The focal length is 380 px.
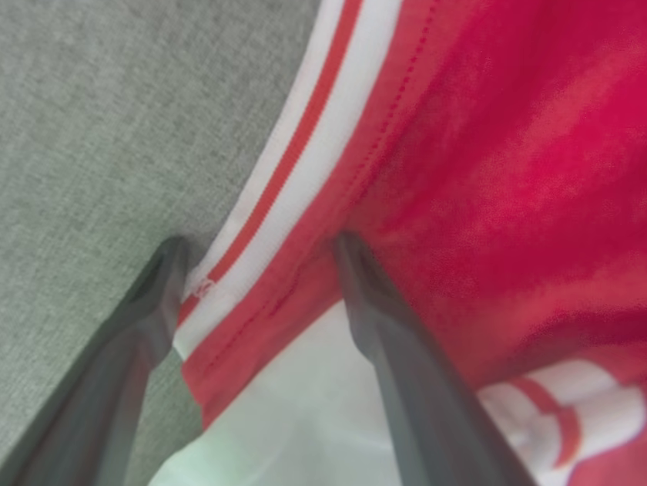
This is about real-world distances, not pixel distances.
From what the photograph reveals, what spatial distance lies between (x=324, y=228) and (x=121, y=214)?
54 millimetres

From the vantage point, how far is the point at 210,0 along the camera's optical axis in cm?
7.7

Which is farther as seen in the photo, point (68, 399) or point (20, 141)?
point (20, 141)

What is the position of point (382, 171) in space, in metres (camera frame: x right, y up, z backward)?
(0.015, 0.019, -0.100)

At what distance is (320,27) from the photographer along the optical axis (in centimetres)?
8.4

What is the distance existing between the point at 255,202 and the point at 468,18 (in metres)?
0.07

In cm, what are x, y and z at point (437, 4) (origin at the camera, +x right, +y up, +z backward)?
(2.6, 5.4, -8.4)

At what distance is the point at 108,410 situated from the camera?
6.1 cm

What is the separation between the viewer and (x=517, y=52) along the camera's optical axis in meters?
0.09

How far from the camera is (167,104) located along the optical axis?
84 mm

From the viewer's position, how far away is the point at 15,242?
0.09 metres

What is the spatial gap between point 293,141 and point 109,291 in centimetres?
6.5

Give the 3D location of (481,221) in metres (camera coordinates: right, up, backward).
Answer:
(0.042, 0.006, -0.105)

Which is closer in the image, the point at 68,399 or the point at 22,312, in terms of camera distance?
the point at 68,399

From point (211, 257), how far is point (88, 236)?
0.03m

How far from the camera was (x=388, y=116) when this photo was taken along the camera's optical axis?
3.60 inches

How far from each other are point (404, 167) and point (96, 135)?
3.06 inches

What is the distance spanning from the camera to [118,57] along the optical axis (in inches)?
3.02

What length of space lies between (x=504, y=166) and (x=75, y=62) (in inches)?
4.15

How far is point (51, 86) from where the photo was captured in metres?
0.07
